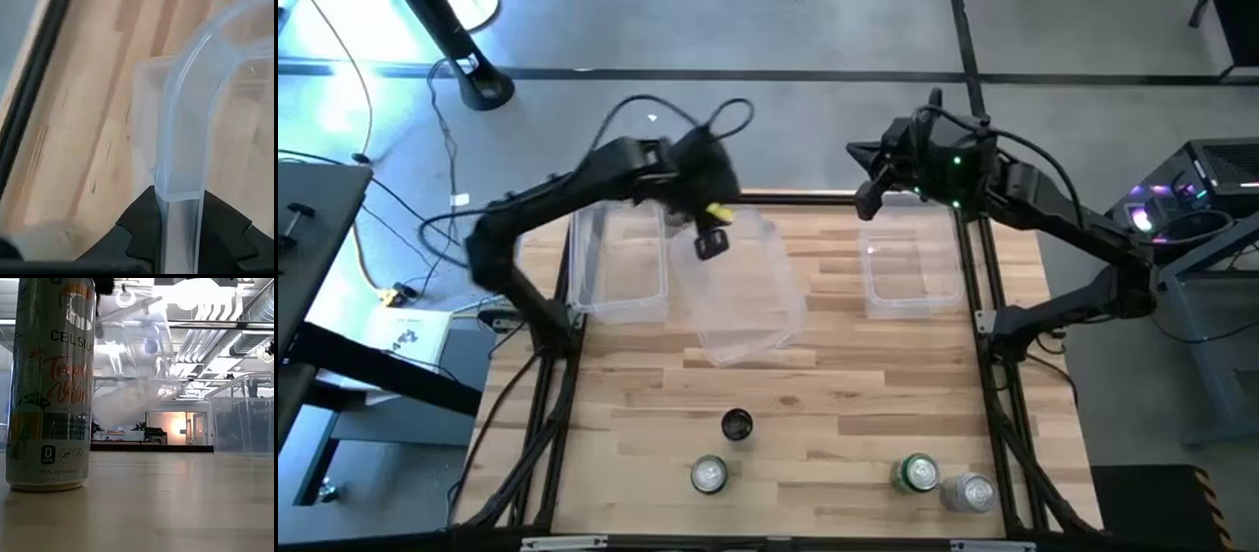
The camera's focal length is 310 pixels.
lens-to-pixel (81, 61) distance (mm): 395
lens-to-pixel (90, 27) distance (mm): 403
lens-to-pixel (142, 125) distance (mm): 371
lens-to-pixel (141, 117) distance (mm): 373
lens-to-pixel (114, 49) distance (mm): 393
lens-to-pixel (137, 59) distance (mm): 387
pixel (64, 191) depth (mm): 367
